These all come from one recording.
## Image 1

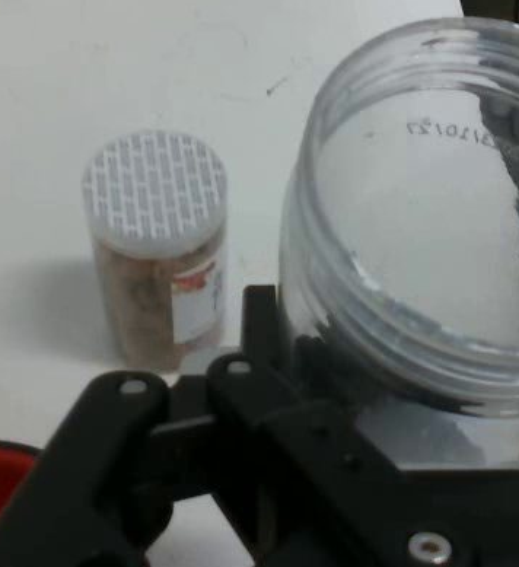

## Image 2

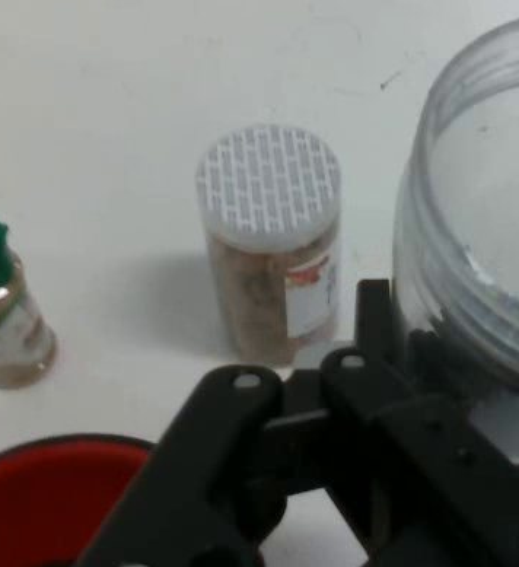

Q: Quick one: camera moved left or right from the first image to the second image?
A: left
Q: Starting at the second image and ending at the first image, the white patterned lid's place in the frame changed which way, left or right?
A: left
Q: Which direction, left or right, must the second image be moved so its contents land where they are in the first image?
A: left
